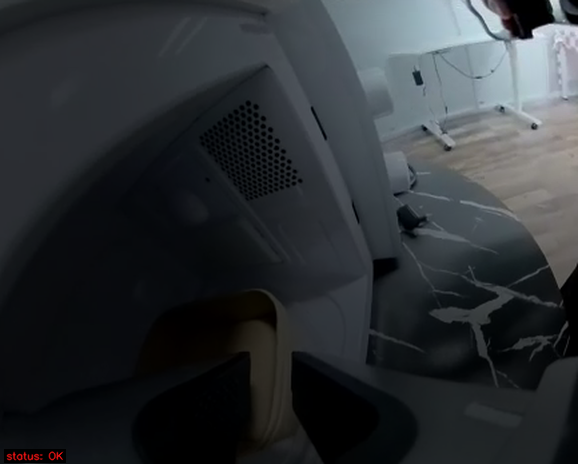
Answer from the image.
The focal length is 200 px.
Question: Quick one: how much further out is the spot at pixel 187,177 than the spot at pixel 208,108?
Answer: By about 0.047 meters.

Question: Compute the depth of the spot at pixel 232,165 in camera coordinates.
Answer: Looks like 0.135 meters.

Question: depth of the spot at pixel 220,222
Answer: Roughly 0.182 meters from the viewpoint.

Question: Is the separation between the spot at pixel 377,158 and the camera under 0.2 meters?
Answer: yes

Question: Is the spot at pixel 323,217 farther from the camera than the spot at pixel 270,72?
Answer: yes

